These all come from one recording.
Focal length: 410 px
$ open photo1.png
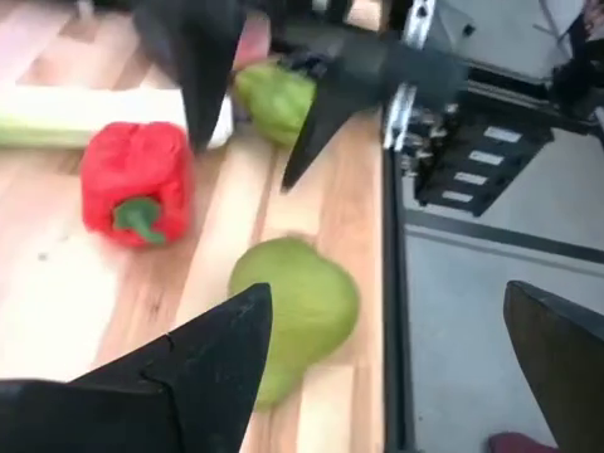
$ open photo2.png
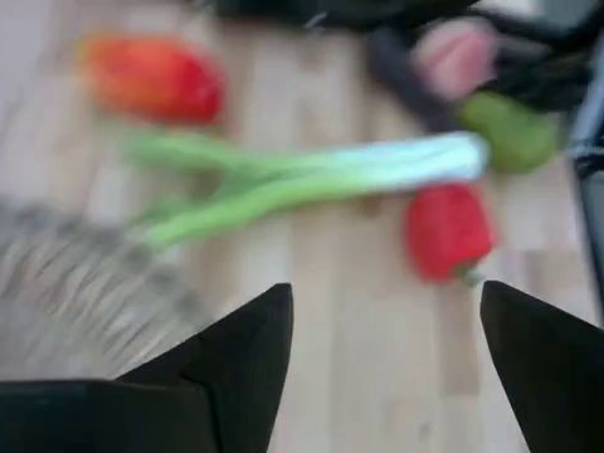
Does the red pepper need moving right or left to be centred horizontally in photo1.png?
right

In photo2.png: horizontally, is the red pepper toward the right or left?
right

